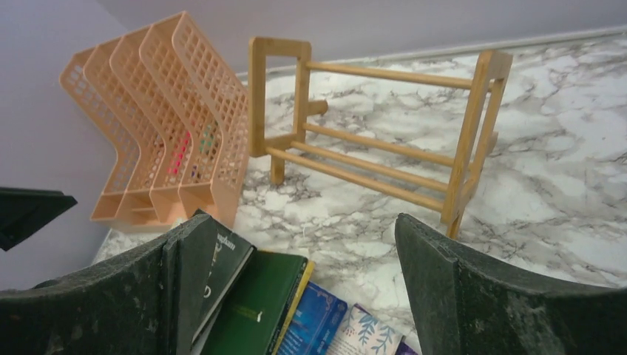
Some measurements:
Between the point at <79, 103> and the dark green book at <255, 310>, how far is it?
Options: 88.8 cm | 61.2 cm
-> 61.2 cm
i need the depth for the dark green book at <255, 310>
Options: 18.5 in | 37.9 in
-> 18.5 in
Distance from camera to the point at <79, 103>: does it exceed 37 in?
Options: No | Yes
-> No
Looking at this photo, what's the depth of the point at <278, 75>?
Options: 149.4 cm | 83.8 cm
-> 83.8 cm
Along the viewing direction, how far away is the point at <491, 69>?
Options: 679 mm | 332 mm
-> 332 mm
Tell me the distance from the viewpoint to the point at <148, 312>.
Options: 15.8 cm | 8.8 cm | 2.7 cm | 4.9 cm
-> 8.8 cm
